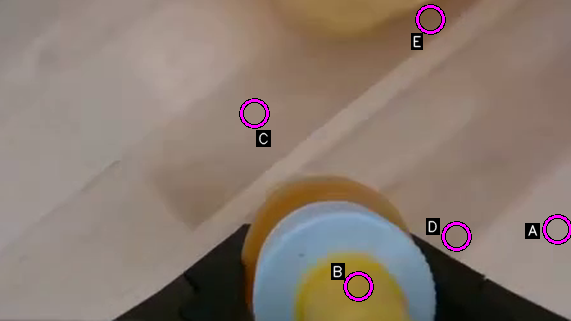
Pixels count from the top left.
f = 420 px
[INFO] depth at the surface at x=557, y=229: 22.4 cm.
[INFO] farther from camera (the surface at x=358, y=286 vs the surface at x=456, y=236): The surface at x=456, y=236.
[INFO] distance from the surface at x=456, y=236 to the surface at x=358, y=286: 16.9 cm.
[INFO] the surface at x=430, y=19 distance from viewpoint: 21.7 cm.
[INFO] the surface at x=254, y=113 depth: 19.6 cm.
